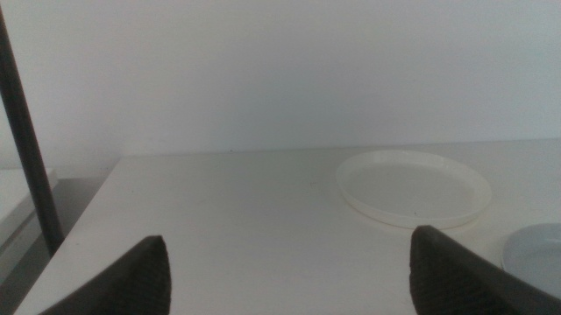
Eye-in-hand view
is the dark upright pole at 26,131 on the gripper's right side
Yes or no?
no
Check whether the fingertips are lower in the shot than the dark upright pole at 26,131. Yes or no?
yes
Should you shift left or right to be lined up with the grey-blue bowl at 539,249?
right
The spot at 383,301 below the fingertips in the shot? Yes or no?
yes
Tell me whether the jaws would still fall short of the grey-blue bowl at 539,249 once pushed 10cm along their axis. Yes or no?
yes
